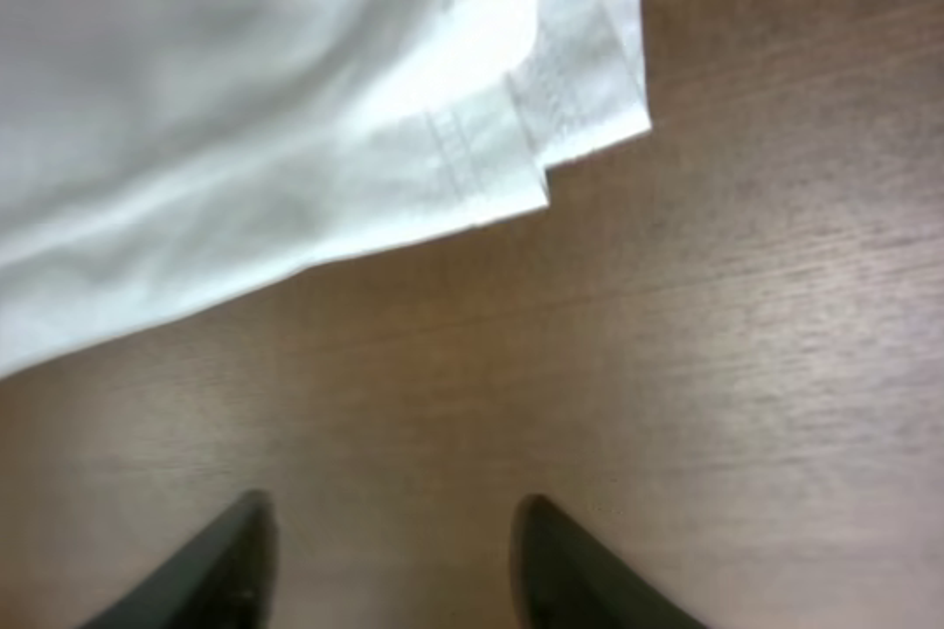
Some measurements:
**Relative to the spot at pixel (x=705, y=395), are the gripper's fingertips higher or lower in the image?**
Lower.

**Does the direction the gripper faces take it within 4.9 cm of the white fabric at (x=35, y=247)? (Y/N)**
N.

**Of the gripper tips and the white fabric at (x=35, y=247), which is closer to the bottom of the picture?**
The gripper tips.

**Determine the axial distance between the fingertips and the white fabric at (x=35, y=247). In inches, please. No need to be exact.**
4 in.

